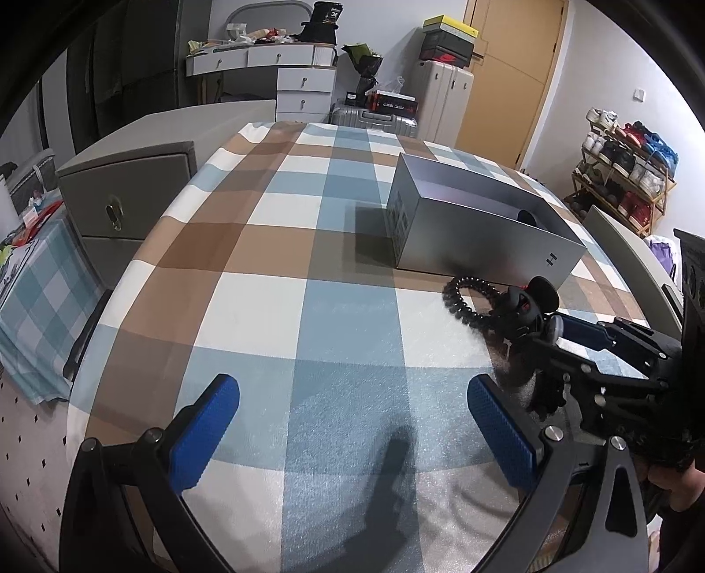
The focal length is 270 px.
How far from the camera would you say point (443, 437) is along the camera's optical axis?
12.7 centimetres

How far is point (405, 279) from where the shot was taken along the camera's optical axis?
0.666 ft

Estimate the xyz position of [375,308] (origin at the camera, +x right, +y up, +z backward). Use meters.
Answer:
(0.015, -0.005, -0.180)

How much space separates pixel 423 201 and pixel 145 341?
0.657ft

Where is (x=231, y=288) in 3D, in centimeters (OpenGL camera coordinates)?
(-8.3, 0.9, -17.2)

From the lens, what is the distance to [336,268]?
19.9 centimetres

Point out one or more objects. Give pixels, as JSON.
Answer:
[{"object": "grey cabinet", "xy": [124, 189]}, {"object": "shoe rack", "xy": [626, 176]}]

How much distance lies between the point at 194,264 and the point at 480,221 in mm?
213

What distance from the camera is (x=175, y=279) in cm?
16.9

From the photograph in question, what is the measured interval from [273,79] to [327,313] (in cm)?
208.9

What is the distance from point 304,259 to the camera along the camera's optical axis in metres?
0.20

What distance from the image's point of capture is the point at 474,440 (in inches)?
5.00

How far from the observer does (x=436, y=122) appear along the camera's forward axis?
1.35 m

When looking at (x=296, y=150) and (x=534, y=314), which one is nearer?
(x=534, y=314)

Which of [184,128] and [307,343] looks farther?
[184,128]

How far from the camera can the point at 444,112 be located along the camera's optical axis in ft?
4.23

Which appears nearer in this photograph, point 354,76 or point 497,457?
point 497,457

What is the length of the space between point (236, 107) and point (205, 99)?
155.2 cm
